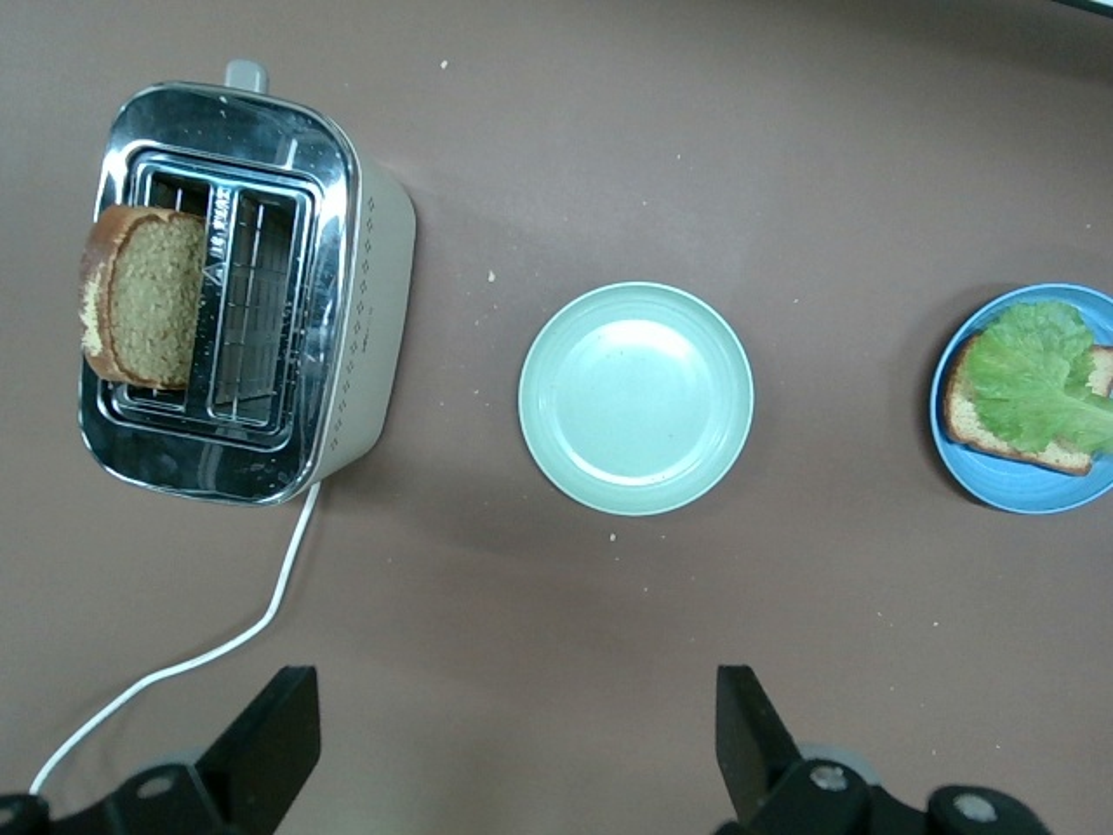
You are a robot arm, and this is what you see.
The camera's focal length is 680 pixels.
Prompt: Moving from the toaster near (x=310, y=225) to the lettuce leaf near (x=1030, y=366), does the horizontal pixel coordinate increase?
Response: yes

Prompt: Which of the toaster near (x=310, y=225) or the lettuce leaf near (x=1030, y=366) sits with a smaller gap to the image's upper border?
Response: the toaster

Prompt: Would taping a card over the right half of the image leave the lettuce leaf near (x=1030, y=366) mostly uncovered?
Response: no

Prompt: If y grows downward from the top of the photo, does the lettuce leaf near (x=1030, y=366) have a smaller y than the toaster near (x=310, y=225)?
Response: no

